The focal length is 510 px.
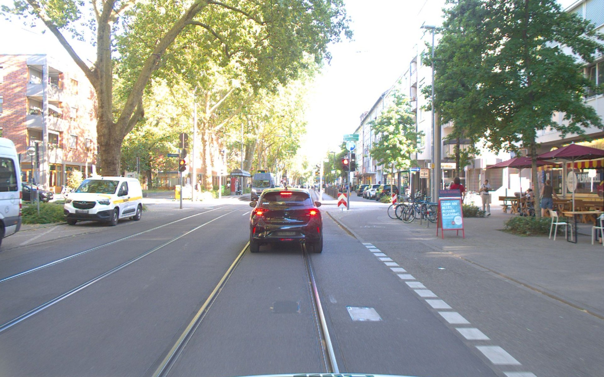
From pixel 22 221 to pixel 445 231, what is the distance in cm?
1210

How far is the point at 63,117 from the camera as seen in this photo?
54.5m

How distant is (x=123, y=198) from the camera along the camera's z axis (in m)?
20.0

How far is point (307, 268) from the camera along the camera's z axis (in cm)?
950

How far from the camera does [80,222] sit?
20.1 metres

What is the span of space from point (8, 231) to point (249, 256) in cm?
582

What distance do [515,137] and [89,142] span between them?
55.3 m

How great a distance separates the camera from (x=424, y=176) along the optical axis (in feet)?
161

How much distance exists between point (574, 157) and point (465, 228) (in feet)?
27.6

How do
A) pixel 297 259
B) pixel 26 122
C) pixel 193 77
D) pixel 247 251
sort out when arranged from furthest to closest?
pixel 26 122 > pixel 193 77 > pixel 247 251 > pixel 297 259

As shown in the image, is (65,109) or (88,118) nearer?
(65,109)

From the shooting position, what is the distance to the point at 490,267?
9.94m

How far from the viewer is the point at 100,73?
957 inches

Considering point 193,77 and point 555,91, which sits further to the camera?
point 193,77

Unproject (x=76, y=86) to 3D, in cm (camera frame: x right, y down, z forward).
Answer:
(-2621, -1071, 5788)

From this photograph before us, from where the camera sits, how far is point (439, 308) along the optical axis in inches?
258

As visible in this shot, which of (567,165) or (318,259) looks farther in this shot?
(567,165)

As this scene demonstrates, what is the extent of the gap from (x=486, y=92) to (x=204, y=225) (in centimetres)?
1079

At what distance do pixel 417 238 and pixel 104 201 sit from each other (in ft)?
37.7

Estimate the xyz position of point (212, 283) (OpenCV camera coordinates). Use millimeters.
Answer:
(-1468, 1467, 7923)

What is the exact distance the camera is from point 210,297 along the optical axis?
7.03 meters

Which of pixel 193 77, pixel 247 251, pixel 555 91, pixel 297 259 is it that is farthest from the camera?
pixel 193 77

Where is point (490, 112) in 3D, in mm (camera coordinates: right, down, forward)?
(6138, -2319, 16968)
